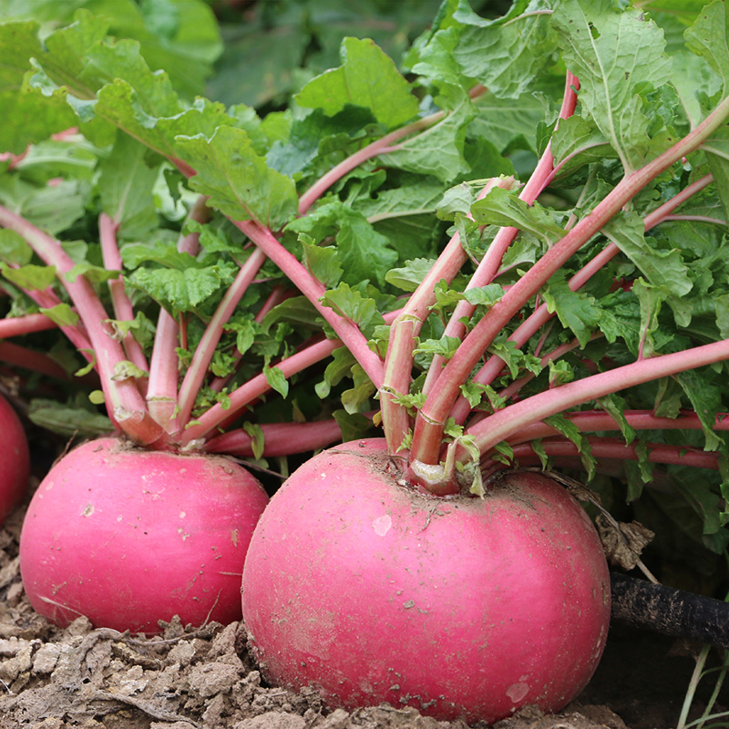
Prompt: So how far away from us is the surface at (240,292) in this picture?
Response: 46.1cm.

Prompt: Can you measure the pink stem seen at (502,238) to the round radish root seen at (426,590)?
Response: 12.5cm.

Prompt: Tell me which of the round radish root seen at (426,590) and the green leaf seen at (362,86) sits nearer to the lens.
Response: The round radish root.

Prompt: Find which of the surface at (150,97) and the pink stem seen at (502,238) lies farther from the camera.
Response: The surface at (150,97).

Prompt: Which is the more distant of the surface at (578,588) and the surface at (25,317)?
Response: The surface at (25,317).

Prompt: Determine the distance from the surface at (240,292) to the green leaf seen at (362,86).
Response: 10.7cm.

